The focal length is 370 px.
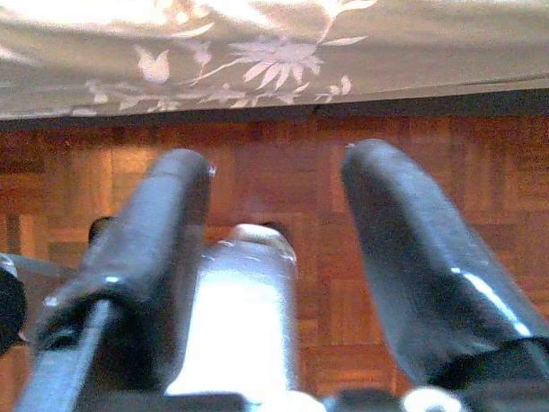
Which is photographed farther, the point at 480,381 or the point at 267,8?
the point at 267,8

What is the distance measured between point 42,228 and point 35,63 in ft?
1.452

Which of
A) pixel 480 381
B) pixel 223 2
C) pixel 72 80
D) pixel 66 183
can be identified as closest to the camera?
pixel 480 381

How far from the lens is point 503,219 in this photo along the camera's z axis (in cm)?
71.5

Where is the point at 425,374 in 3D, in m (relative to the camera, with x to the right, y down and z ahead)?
(0.028, 0.031, 0.067)

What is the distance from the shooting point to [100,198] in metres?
0.685

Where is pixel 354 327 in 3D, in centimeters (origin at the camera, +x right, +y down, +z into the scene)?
(15.7, 24.1, 71.3)

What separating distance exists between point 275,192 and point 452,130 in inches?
14.51

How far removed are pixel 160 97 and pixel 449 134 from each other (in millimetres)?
552

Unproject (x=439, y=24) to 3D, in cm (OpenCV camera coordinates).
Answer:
(15.3, -16.8, 32.7)

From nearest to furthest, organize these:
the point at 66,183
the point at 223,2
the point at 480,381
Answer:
the point at 480,381
the point at 223,2
the point at 66,183

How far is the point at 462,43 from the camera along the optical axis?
1.165ft

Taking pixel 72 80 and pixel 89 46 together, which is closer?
pixel 89 46

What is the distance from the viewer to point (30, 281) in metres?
0.355

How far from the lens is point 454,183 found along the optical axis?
707mm

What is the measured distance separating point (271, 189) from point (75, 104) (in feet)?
1.206

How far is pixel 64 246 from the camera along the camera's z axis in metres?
0.690

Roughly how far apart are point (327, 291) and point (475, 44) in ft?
1.623

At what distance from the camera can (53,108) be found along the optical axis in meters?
0.445

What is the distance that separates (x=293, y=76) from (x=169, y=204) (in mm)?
378

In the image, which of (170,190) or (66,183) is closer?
(170,190)

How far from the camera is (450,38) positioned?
0.345m

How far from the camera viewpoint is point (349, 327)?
0.712 meters
